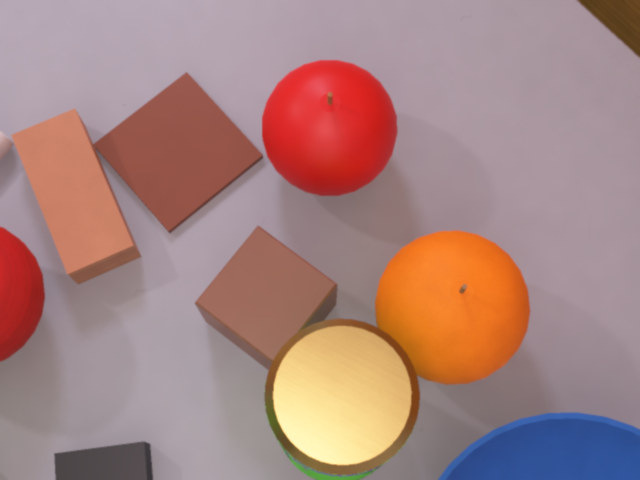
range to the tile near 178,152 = 55.7 centimetres
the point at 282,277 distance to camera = 48.8 centimetres
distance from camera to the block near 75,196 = 52.9 centimetres
